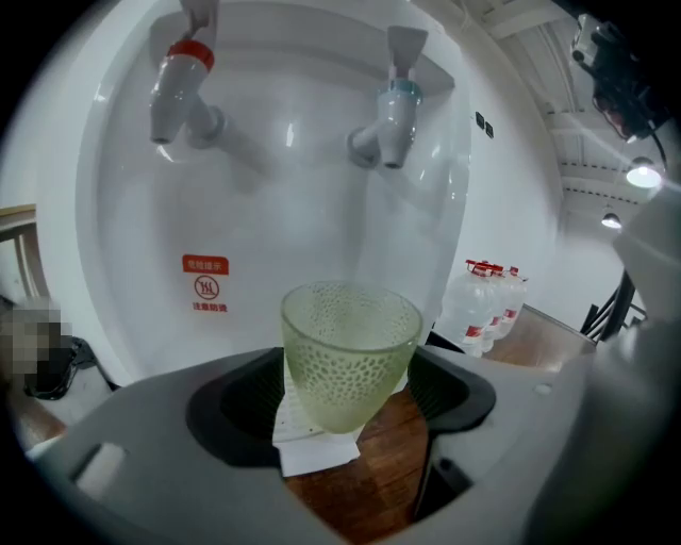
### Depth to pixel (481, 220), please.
76.5cm

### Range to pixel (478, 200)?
72.1cm

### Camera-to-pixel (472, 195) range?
70.1cm

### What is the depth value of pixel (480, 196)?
72.0cm

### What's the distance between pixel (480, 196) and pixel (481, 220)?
14.6cm

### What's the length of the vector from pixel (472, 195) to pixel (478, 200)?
6.4cm

